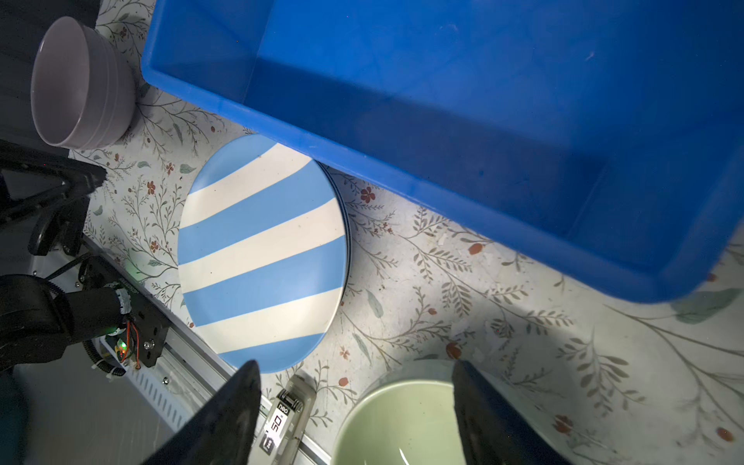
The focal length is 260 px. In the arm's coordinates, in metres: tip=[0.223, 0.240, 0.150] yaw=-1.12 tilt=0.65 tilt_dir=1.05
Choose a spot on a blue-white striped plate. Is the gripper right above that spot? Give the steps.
Blue-white striped plate: pixel (262, 236)
Spot straight below the gripper: (420, 297)
Error right in the image ≈ -0.139 m
Error up in the image ≈ 0.051 m
Image right, in the arm's axes = (cos(yaw), sin(yaw)) = (cos(-1.12), sin(-1.12)) = (0.436, -0.900)
Image up, in the arm's axes = (-sin(yaw), cos(yaw)) = (0.900, 0.436)
Move = error right × image right + error up × image up = -0.139 × (0.436, -0.900) + 0.051 × (0.900, 0.436) = (-0.015, 0.147) m
New position = tip + move = (0.223, 0.240) + (-0.015, 0.147) = (0.208, 0.387) m
Length of the move = √((-0.015)² + 0.147²) = 0.148 m
Lined up (within 0.02 m)? 0.148 ≥ 0.02, so no
